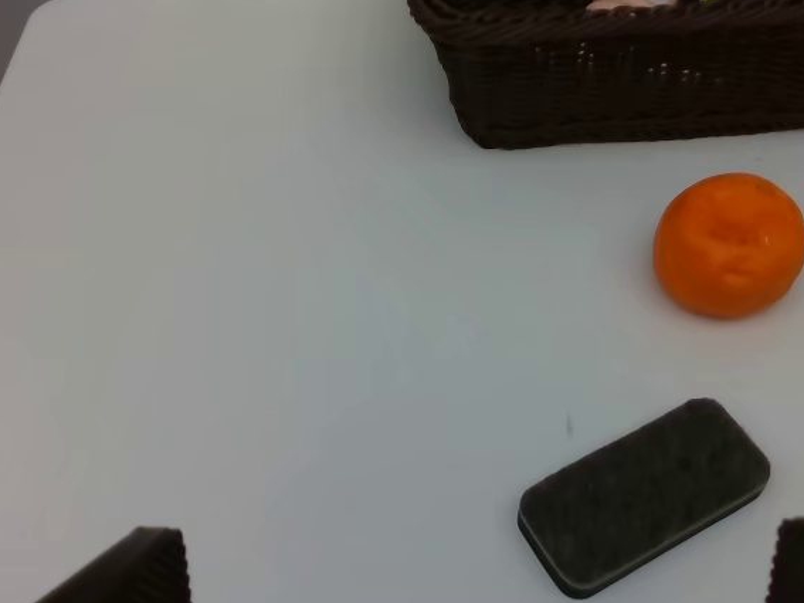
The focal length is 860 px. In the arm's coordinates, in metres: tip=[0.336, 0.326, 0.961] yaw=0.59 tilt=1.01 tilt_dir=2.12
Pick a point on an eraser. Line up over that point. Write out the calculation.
Eraser: pixel (645, 495)
Spot straight below the gripper: below the image
Offset right in the image ≈ 0.097 m
Offset up in the image ≈ 0.112 m
Image right, in the arm's axes = (cos(yaw), sin(yaw)) = (cos(0.59), sin(0.59)) = (0.831, 0.556)
Image up, in the arm's axes = (-sin(yaw), cos(yaw)) = (-0.556, 0.831)
Move = offset right · image right + offset up · image up = 0.097 · (0.831, 0.556) + 0.112 · (-0.556, 0.831) = (0.018, 0.147) m
Target = tip + move = (0.336, 0.326) + (0.018, 0.147) = (0.354, 0.473) m
Distance to move = √(0.018² + 0.147²) = 0.148 m
Lined up already (within 0.02 m)? 0.148 ≥ 0.02, so no
